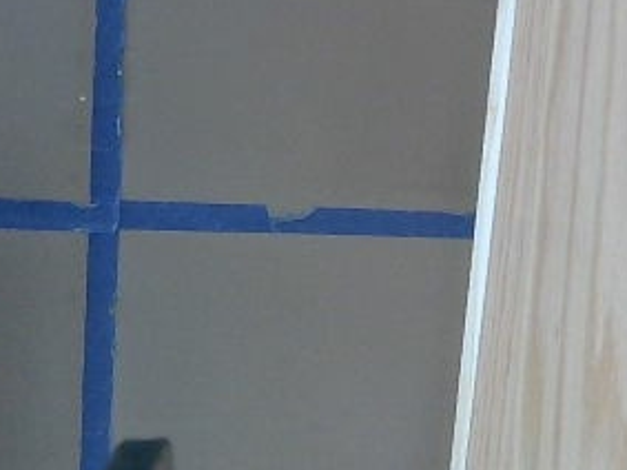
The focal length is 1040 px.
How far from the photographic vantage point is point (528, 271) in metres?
0.321

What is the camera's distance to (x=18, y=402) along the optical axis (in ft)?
1.144

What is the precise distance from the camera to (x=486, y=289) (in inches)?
13.95

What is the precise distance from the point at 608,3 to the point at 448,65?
0.087 metres

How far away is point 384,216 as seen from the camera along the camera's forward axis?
14.19 inches

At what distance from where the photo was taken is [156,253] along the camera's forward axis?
0.348 meters

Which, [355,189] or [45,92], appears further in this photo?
[355,189]

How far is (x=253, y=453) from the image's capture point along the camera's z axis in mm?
367

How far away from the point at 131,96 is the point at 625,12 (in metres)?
0.158

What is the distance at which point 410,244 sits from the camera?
0.364 metres

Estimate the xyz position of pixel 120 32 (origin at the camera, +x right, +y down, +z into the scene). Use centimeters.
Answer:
(-6.1, -6.4, 33.4)

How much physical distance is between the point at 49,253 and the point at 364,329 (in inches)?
4.28

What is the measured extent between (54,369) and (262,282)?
73 mm

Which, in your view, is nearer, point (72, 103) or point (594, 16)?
point (594, 16)

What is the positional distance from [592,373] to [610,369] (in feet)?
0.034

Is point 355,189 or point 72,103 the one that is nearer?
point 72,103

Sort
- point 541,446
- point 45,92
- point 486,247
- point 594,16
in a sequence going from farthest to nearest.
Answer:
1. point 486,247
2. point 45,92
3. point 541,446
4. point 594,16

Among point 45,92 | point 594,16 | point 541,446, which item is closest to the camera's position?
point 594,16

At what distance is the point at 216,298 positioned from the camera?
0.355 meters

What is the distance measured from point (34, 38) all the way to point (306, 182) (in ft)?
0.320

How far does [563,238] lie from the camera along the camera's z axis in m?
0.298

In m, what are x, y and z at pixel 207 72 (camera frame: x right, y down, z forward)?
(-0.034, -0.053, 0.341)

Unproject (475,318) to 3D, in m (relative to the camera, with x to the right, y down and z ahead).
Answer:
(0.057, 0.030, 0.365)
